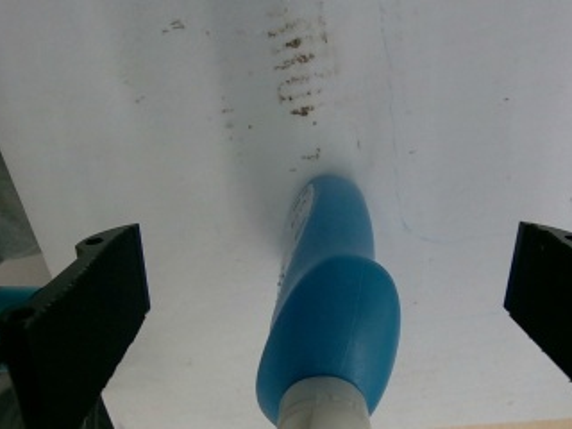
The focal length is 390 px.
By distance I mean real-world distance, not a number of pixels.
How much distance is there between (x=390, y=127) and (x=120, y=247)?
0.766 feet

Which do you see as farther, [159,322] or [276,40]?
[159,322]

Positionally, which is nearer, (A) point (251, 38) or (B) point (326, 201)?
(B) point (326, 201)

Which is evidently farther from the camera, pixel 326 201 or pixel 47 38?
pixel 47 38

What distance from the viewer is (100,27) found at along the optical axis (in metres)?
0.268

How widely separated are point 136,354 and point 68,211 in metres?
0.146

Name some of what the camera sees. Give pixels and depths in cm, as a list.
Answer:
- bottle (335, 302): 14.6 cm

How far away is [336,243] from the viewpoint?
17.4 cm

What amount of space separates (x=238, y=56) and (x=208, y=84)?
2.9 cm

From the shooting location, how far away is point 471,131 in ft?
0.908

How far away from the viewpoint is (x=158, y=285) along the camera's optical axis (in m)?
0.334

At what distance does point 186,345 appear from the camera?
354 mm

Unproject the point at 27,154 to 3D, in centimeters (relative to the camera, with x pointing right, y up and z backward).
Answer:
(-20.3, 4.7, -30.2)

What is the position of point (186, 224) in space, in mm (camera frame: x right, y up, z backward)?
(-80, -8, -314)

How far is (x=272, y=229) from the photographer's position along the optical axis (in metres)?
0.311

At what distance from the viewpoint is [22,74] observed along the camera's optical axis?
28.2 centimetres

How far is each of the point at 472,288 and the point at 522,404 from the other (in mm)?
135

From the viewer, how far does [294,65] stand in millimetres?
269
